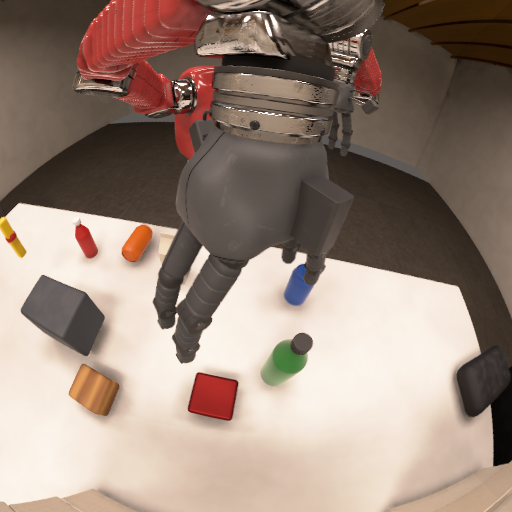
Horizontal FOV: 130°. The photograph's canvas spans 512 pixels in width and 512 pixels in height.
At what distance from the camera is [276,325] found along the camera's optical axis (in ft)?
1.85

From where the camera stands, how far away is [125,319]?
506 mm

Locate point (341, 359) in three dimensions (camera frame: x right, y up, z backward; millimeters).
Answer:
(223, -269, -515)

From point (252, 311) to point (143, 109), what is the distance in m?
0.61

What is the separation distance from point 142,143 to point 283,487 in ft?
14.46

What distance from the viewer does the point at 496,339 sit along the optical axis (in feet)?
4.78

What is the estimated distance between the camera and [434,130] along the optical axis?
154.55 inches

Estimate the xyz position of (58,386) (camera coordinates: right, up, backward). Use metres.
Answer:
(-0.491, -0.325, -0.336)

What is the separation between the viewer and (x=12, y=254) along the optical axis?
54.1 cm

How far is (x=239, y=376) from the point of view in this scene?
46.3 centimetres

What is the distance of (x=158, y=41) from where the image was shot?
0.09 m

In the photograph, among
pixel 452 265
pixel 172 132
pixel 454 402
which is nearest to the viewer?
pixel 454 402

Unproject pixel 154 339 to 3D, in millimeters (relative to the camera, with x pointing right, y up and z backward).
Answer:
(-249, -205, -488)

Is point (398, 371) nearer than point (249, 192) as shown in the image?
No

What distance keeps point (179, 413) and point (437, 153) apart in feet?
21.54

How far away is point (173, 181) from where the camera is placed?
248.1 centimetres

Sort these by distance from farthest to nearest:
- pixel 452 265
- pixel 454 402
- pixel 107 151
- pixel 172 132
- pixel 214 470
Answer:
1. pixel 172 132
2. pixel 107 151
3. pixel 452 265
4. pixel 454 402
5. pixel 214 470

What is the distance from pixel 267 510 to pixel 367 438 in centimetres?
28.7

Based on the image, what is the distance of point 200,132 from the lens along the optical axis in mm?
149

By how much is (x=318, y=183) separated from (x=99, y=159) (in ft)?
13.31

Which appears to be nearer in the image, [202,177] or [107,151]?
[202,177]

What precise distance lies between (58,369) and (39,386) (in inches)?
3.43

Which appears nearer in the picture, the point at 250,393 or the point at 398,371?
the point at 250,393
